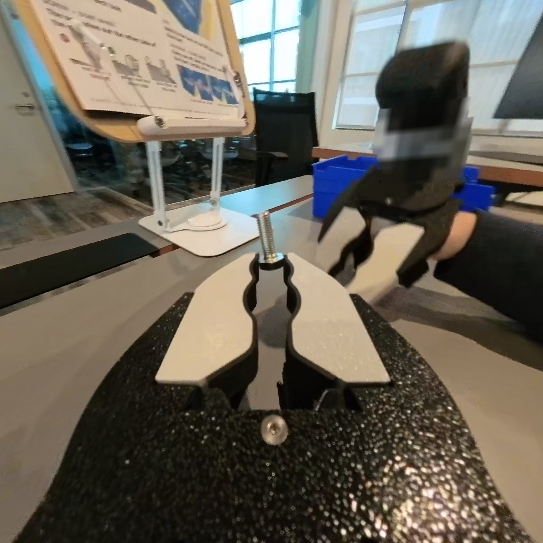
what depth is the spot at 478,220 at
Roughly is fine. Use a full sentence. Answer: The distance between the lens and the spot at 478,220 is 19 cm.
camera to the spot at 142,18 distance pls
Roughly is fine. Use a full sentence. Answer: The spot at 142,18 is at a depth of 26 cm.
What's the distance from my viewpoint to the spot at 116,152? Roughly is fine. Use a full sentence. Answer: The distance between the lens and the spot at 116,152 is 321 cm.
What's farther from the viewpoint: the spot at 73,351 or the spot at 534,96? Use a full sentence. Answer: Depth comparison of the spot at 73,351 and the spot at 534,96: the farther is the spot at 534,96.
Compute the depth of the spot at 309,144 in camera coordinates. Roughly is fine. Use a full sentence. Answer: The depth of the spot at 309,144 is 152 cm.
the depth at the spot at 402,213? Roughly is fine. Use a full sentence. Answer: The distance from the camera to the spot at 402,213 is 18 cm.
